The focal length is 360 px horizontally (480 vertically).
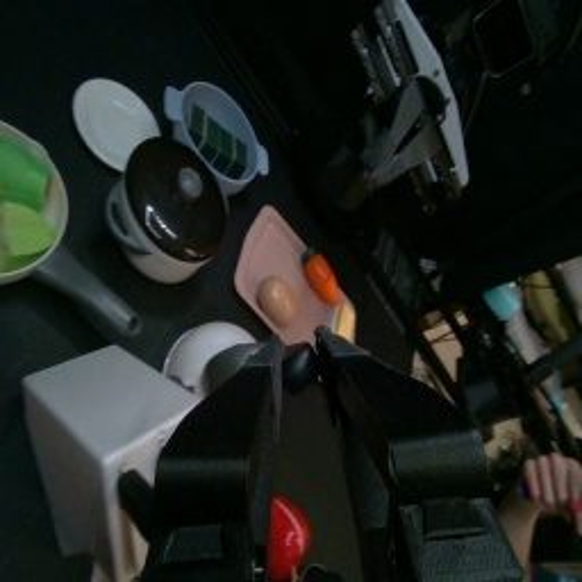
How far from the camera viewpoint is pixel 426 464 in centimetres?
7.0

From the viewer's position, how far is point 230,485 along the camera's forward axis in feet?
0.228

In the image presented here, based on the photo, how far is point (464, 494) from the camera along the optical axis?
7.1 centimetres

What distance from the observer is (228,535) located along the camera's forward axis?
6.9 cm

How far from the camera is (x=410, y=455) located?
0.233ft
